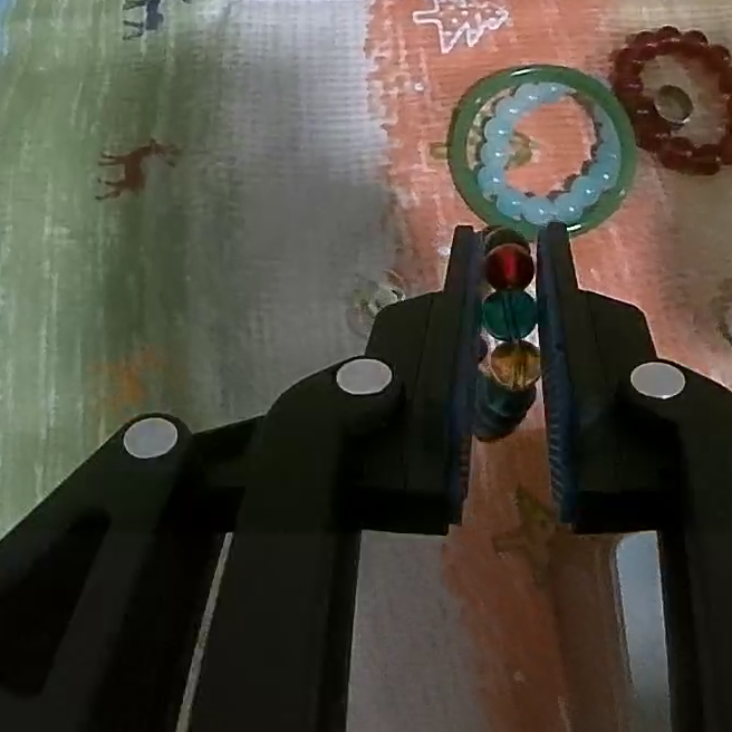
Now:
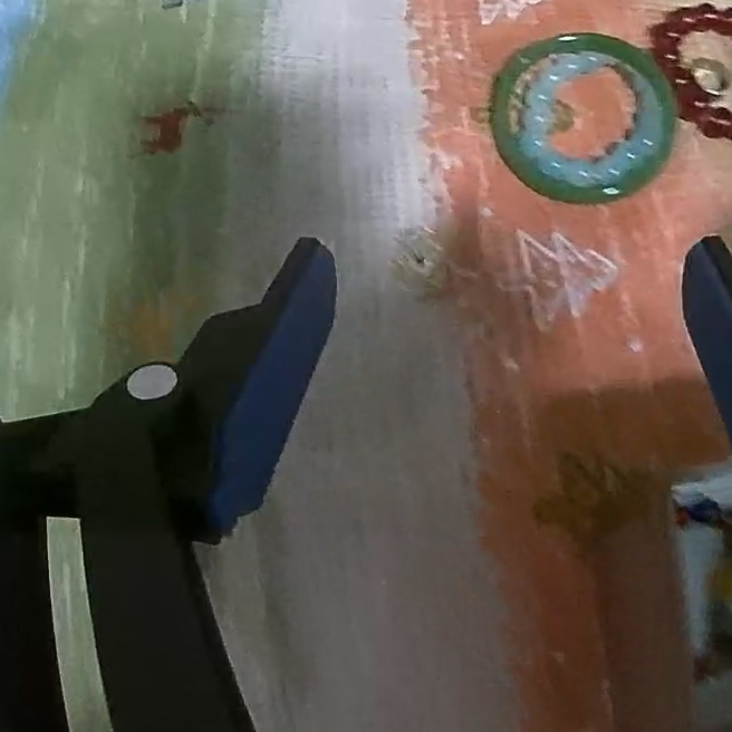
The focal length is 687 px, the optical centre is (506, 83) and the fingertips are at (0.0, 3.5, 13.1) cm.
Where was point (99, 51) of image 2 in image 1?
[63, 87]
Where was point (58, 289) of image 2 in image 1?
[34, 334]
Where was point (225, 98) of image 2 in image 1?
[186, 137]
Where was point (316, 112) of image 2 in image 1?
[276, 150]
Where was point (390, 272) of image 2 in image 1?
[350, 317]
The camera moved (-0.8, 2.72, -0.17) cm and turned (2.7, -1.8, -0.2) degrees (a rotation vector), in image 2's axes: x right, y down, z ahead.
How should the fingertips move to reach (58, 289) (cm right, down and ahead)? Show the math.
Same point in image 1: (34, 334)
Lens distortion: too large to triangulate
Estimated depth ≈ 20.2 cm
Right of the camera ≈ -16.2 cm
Down from the camera ≈ 7.5 cm
Offset = (right, down, depth) - fingertips = (-16.2, 7.5, 20.2) - (0.0, 3.5, 13.1) = (-16.2, 4.0, 7.1) cm
Would the fingertips close on that exact spot? no
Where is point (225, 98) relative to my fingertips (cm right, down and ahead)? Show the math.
Same point in image 1: (186, 137)
Lens distortion: noticeable, but triangulation still works here
Without the rotation = (186, 137) rotated by (-2.7, 1.8, 0.2) degrees = (210, 168)
Parallax in y = 168 - 98 = 70 px
Pixels from centre = 168 - 83 = 85 px
Depth = (focal length * move down - pixels from centre * move ahead) / parallax = (687 * 2.72 - 85 * (-0.17)) / 70 = (1868.64 - (-14.45)) / 70 = 1883.09 / 70 = 26.9 cm
Right of the camera ≈ -11.7 cm
Down from the camera ≈ 0.7 cm
Offset = (right, down, depth) - fingertips = (-11.7, 0.7, 26.9) - (0.0, 3.5, 13.1) = (-11.7, -2.8, 13.8) cm
Would the fingertips close on that exact spot? no
